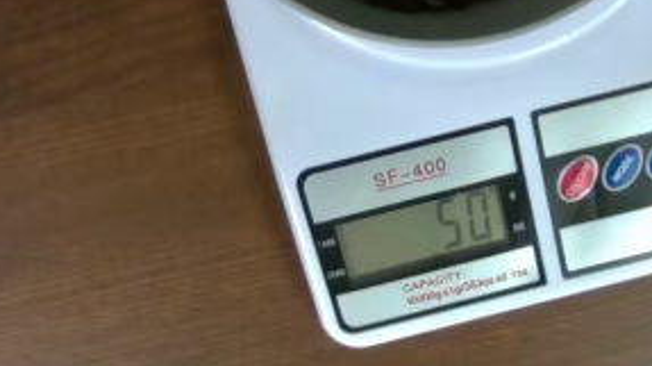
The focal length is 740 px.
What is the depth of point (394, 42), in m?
0.154
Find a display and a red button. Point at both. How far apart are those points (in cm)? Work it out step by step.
Display: at (453, 223), depth ≈ 23.1 cm
Red button: at (580, 171), depth ≈ 23.0 cm
Gap across the image ≈ 4.3 cm
Depth gap = 23.1 - 23.0 = 0.1 cm
Straight-line distance = √(gap across the image² + depth gap²) = √(4.3² + 0.1²) = 4.3 cm
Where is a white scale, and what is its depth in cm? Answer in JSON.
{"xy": [535, 171], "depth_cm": 22.9}
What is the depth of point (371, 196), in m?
0.226
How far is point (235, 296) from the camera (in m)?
0.250
